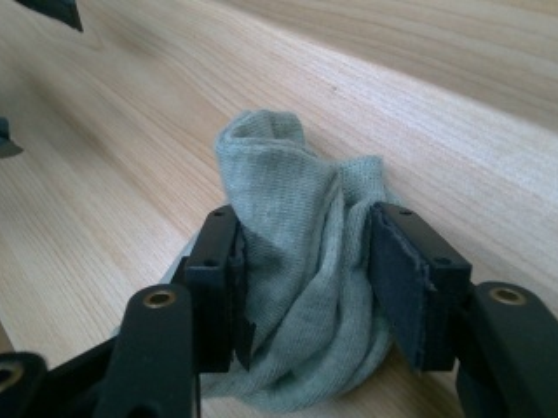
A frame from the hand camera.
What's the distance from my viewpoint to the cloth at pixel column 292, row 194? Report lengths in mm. 87 mm
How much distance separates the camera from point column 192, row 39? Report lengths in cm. 17.7 cm
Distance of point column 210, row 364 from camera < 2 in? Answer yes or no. no
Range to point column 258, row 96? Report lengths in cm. 15.1 cm
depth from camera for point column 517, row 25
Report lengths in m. 0.121 m
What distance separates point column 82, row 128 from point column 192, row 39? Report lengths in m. 0.070 m
